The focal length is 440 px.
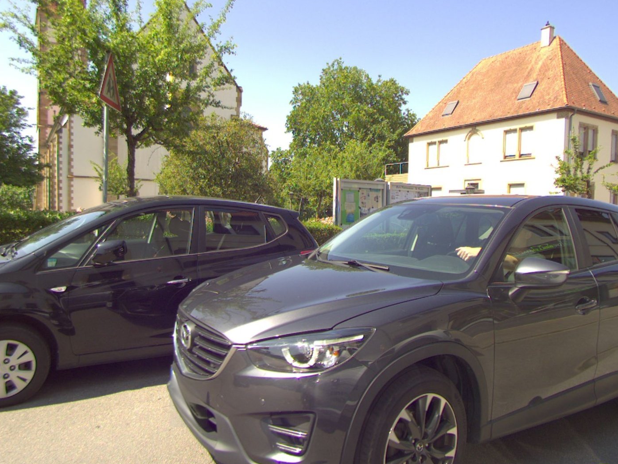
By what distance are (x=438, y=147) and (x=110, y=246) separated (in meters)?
34.0

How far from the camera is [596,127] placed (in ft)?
98.6

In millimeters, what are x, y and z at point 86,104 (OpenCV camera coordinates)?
(-3834, -2102, 7141)

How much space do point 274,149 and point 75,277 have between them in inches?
2228

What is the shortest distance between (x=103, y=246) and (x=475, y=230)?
328 centimetres

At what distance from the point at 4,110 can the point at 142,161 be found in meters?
11.5

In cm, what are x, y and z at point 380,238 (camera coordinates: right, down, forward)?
(65, 6, 409)

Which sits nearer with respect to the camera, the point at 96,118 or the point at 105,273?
the point at 105,273

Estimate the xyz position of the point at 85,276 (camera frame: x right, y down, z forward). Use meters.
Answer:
(-1.81, 0.34, 3.39)

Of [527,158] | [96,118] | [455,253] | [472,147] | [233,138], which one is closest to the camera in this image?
[455,253]

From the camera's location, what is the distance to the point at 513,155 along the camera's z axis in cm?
2967

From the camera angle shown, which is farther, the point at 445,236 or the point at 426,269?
the point at 445,236

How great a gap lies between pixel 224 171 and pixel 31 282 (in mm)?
13895

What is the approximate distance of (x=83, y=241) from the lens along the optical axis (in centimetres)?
338

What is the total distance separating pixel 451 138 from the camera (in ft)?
110

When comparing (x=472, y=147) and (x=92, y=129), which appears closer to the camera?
(x=92, y=129)

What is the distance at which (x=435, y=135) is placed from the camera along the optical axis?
34626mm

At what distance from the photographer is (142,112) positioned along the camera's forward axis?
733cm

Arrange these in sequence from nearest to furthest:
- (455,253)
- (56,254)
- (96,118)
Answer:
(56,254) < (455,253) < (96,118)

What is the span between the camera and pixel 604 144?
1210 inches

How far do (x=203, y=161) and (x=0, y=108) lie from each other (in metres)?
29.2

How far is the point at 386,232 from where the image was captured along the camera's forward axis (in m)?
4.10

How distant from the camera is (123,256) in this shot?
3.67 metres
